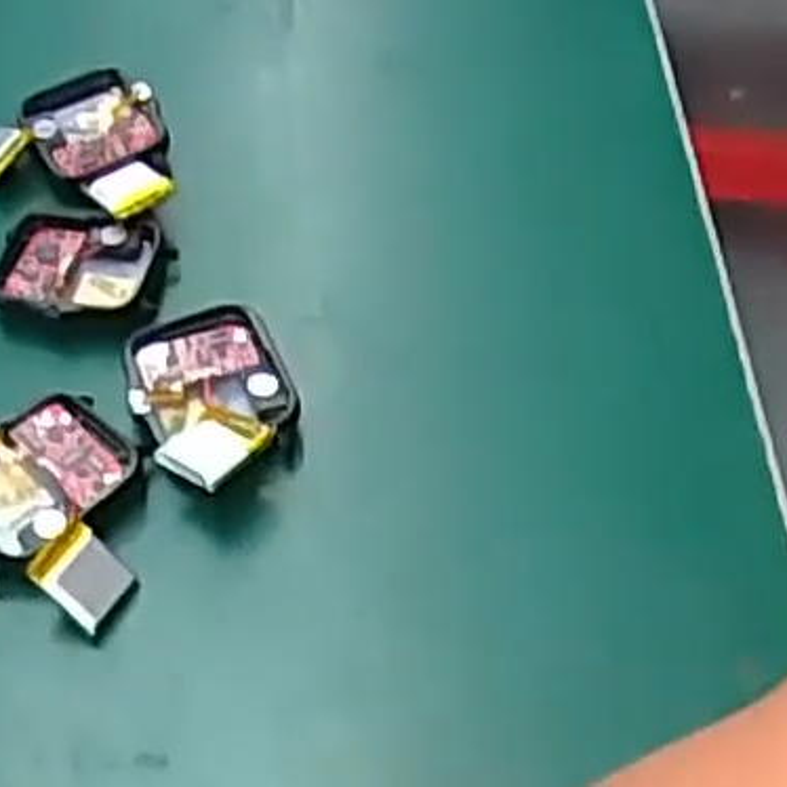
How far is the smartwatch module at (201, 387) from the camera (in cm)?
35.3
